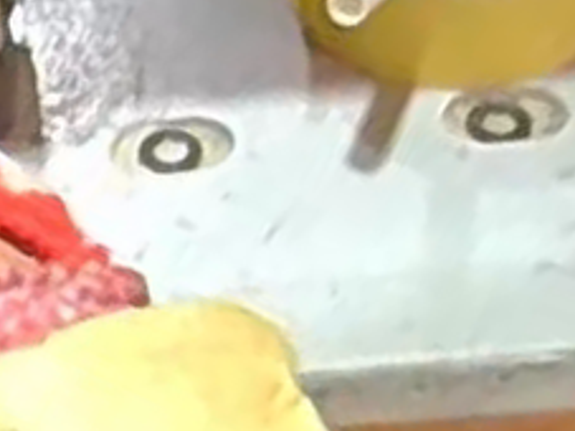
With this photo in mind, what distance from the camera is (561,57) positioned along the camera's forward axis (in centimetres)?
42.8

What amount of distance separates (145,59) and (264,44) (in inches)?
1.15

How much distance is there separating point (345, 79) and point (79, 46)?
6.5cm

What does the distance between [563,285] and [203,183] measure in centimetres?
8.3

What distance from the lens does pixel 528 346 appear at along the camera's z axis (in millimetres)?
373

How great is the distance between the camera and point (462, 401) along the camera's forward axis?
379 millimetres

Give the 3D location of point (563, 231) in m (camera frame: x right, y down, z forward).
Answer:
(0.058, 0.003, 0.393)

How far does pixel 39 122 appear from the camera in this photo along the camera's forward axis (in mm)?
423

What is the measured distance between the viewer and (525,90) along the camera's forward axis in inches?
16.84

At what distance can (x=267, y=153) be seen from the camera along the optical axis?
0.414 metres

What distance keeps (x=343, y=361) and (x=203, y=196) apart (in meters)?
0.056

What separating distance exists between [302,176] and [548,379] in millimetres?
72

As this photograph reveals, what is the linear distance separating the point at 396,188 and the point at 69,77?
0.279 ft

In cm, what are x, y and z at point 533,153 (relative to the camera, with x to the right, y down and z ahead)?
(5.4, -1.4, 41.2)

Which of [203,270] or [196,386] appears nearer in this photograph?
[196,386]

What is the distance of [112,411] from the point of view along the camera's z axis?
0.235 metres

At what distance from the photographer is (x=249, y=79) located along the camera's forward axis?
0.431m

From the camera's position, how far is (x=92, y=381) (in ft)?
0.778

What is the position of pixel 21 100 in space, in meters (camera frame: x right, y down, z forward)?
(-0.063, -0.027, 0.424)

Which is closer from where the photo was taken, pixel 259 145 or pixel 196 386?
pixel 196 386
